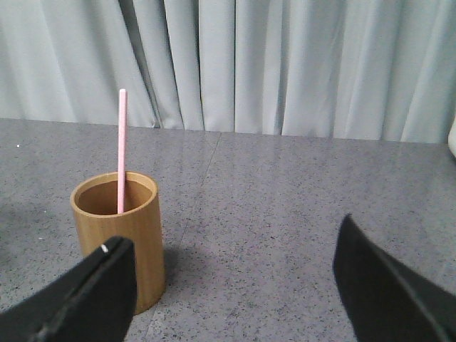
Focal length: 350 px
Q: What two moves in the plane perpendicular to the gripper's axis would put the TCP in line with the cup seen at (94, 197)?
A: 142 mm to the left, then 93 mm down
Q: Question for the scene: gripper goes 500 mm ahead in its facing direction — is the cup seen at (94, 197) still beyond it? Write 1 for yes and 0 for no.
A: 0
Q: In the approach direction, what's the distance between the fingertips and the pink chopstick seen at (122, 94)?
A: Around 275 mm
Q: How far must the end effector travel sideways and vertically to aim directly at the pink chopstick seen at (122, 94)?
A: 114 mm to the left, then 8 mm up
